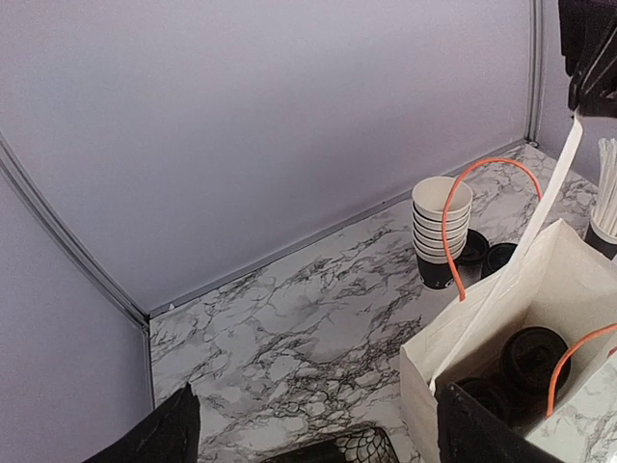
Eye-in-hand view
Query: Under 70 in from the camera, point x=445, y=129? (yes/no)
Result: yes
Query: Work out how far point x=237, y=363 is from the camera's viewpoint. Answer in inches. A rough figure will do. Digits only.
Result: 21
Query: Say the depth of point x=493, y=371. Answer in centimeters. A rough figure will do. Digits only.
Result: 36
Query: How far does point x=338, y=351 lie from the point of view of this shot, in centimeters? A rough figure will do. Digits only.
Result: 51
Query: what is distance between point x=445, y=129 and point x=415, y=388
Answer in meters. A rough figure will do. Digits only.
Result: 0.65
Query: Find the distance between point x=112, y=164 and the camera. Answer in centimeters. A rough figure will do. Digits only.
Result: 49
